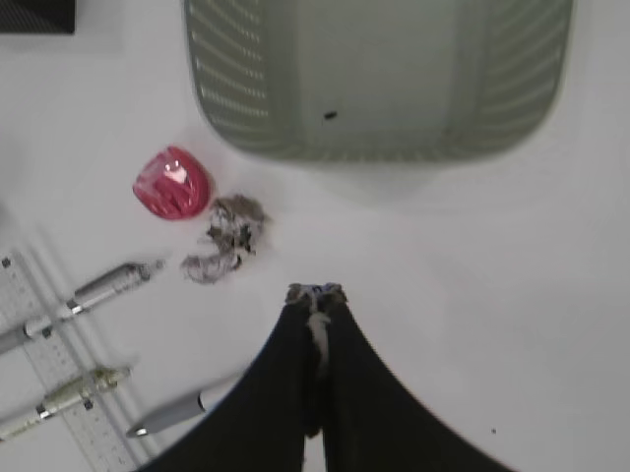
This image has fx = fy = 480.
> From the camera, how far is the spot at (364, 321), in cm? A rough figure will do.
29 cm
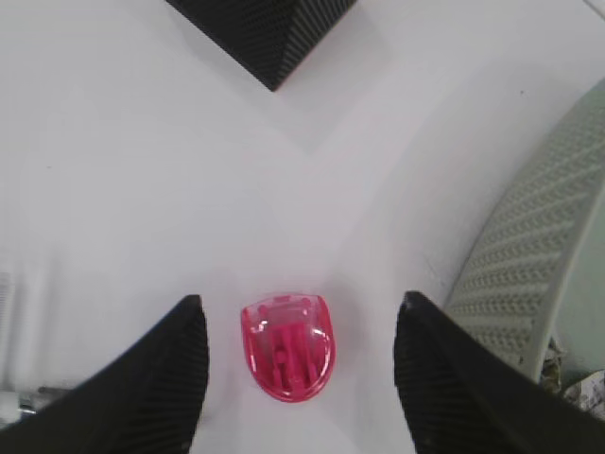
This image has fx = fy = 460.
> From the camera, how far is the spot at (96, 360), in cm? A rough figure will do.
19 cm
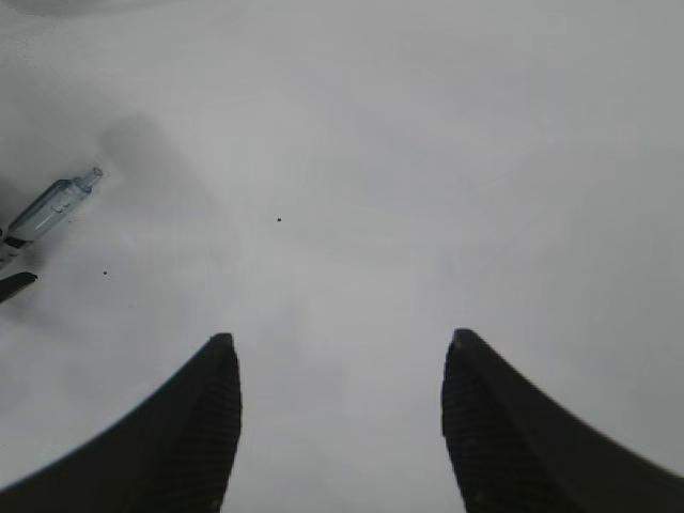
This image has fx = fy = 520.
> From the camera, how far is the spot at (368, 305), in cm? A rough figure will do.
31 cm
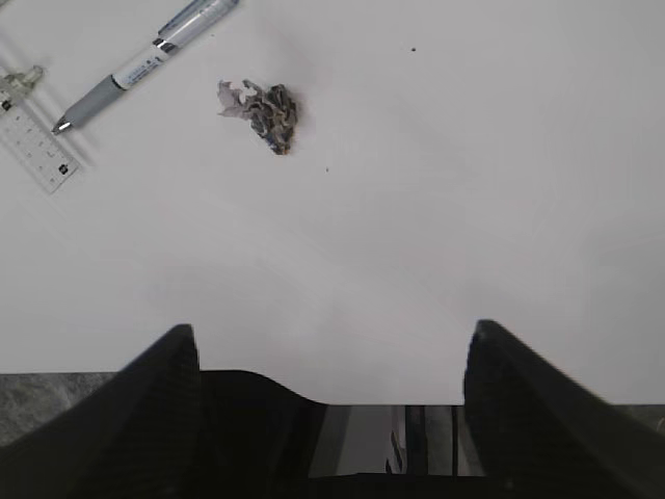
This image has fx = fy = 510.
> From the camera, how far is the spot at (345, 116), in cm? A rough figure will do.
29 cm
